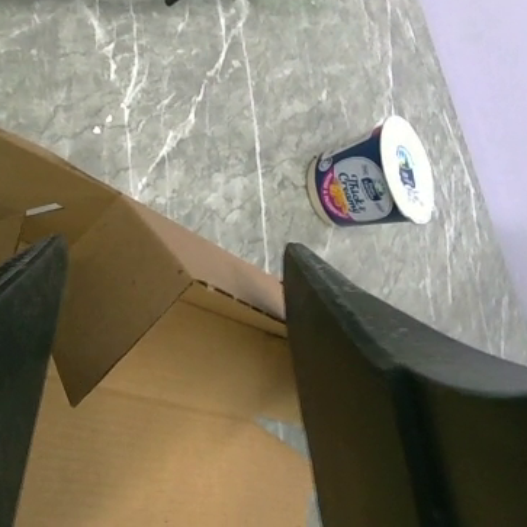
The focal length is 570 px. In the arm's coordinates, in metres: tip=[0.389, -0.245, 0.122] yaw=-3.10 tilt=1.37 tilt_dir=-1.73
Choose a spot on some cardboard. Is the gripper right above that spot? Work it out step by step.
Cardboard: pixel (172, 354)
Where the gripper would land: (74, 280)
Offset right in the image ≈ 0.097 m
Offset up in the image ≈ -0.010 m
Image right, in the arm's axes = (cos(yaw), sin(yaw)) = (cos(-3.10), sin(-3.10)) = (-0.999, -0.042)
Image up, in the arm's axes = (-sin(yaw), cos(yaw)) = (0.042, -0.999)
Move = offset right · image right + offset up · image up = 0.097 · (-0.999, -0.042) + (-0.010) · (0.042, -0.999) = (-0.097, 0.006) m
New position = tip + move = (0.389, -0.245) + (-0.097, 0.006) = (0.292, -0.239) m
Distance to move = √((-0.097)² + 0.006²) = 0.097 m
Lined up (within 0.02 m)? 0.097 ≥ 0.02, so no
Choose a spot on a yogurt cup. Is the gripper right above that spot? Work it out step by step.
Yogurt cup: pixel (372, 182)
Where the gripper would land: (74, 280)
Offset right in the image ≈ 0.210 m
Offset up in the image ≈ 0.100 m
Image right, in the arm's axes = (cos(yaw), sin(yaw)) = (cos(-3.10), sin(-3.10)) = (-0.999, -0.042)
Image up, in the arm's axes = (-sin(yaw), cos(yaw)) = (0.042, -0.999)
Move = offset right · image right + offset up · image up = 0.210 · (-0.999, -0.042) + 0.100 · (0.042, -0.999) = (-0.206, -0.109) m
New position = tip + move = (0.389, -0.245) + (-0.206, -0.109) = (0.183, -0.354) m
Distance to move = √((-0.206)² + (-0.109)²) = 0.233 m
Lined up (within 0.02 m)? 0.233 ≥ 0.02, so no
